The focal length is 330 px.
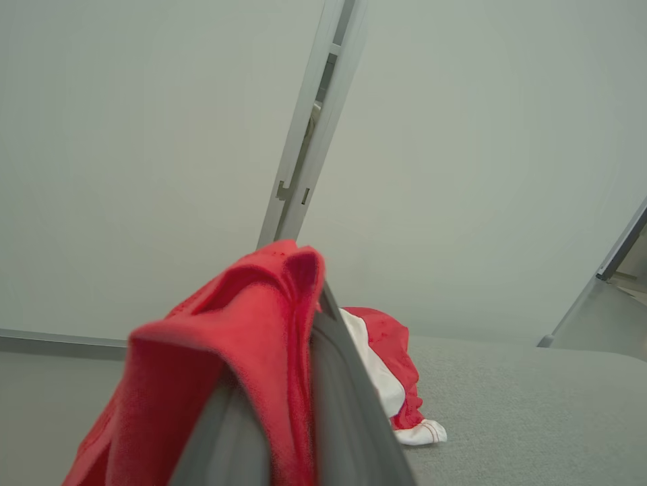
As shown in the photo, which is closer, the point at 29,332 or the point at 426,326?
the point at 29,332

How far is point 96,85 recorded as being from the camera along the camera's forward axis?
1.506ft

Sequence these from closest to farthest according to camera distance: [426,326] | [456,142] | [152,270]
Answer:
[152,270] < [456,142] < [426,326]

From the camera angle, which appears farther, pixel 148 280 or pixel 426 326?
pixel 426 326

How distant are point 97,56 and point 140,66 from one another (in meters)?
0.06

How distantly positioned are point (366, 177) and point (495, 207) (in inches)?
13.01

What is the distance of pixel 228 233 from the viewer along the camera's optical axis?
24.92 inches

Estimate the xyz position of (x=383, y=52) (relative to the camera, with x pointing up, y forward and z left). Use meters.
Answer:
(0.326, 0.575, -0.102)

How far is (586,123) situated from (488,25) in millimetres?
343

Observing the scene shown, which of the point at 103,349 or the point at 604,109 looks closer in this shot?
the point at 103,349

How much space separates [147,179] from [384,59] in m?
0.46

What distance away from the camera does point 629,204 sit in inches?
36.24

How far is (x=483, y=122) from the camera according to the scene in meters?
0.69

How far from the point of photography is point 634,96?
77.2cm

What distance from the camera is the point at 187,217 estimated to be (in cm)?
59.2

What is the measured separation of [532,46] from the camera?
649 millimetres

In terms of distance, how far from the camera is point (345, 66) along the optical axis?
569 millimetres

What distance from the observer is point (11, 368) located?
0.53m

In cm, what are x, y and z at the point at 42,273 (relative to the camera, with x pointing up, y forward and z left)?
(-5.7, 54.2, 51.9)

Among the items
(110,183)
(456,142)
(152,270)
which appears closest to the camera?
(110,183)

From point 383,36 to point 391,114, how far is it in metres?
0.13

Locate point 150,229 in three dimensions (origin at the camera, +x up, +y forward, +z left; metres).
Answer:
(0.025, 0.578, 0.321)

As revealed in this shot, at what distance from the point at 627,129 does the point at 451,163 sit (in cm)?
45.0
